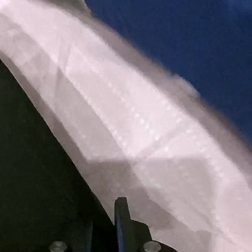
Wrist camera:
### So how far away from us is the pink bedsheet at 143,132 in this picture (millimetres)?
Looks like 150 mm.

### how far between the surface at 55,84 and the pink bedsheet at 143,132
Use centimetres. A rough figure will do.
Just about 8 cm.

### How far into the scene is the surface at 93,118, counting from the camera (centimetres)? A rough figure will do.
16 cm or so.

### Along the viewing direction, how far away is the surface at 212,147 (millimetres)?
I'd estimate 142 mm.

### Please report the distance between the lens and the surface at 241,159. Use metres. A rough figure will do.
About 0.14 m from the camera.

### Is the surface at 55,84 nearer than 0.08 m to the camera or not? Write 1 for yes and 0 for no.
0

